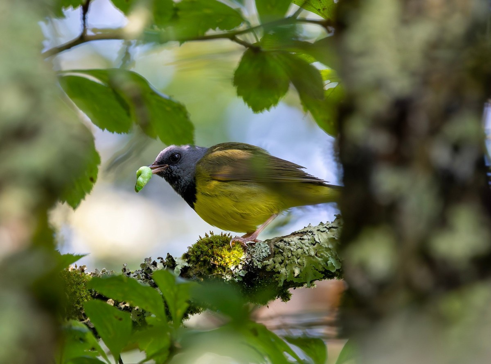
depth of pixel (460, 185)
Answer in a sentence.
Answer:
In camera coordinates, pixel (460, 185) has a depth of 201 mm.
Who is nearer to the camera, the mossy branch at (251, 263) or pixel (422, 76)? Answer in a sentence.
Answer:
The nearer to the camera, of the mossy branch at (251, 263) and pixel (422, 76), is pixel (422, 76).
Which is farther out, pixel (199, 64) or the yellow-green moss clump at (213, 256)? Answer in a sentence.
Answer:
From the camera's viewpoint, the farther of pixel (199, 64) and the yellow-green moss clump at (213, 256) is the yellow-green moss clump at (213, 256).
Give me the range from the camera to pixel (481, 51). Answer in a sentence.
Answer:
The depth of pixel (481, 51) is 203 mm.
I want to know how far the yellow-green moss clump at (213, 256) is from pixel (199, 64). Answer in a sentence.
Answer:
The 3D distance between the yellow-green moss clump at (213, 256) and pixel (199, 64) comes to 150 mm.
